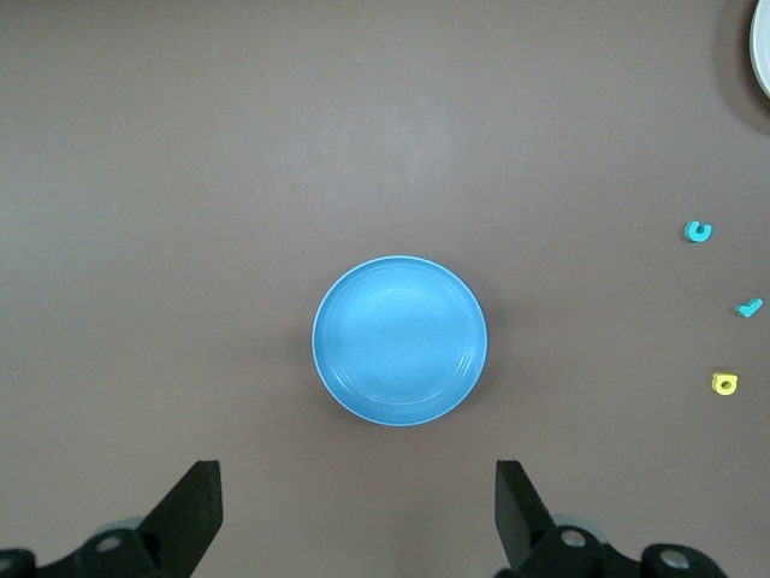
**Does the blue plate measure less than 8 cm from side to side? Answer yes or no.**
No.

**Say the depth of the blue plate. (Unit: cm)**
54.5 cm.

